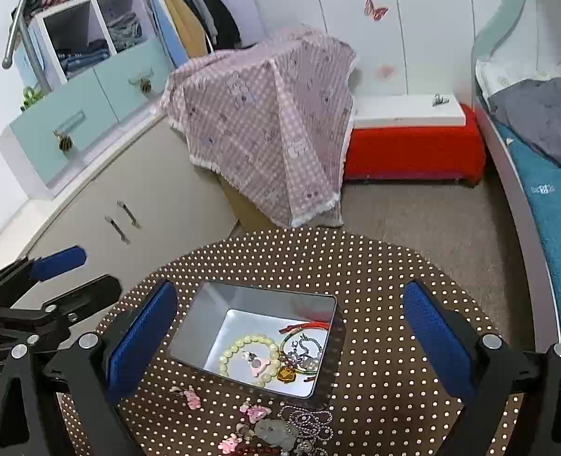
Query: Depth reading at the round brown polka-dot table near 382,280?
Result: About 30.4 cm from the camera.
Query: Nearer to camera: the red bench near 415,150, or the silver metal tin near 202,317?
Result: It's the silver metal tin.
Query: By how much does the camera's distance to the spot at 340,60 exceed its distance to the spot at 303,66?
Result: Depth difference is 20.4 cm.
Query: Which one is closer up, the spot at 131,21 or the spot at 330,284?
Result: That would be the spot at 330,284.
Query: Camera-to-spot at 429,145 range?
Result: 115.0 cm.
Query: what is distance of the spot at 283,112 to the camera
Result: Roughly 84.9 cm.
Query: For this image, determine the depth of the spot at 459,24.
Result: I'd say 92.9 cm.
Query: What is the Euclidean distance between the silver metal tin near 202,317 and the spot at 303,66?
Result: approx 95.1 cm
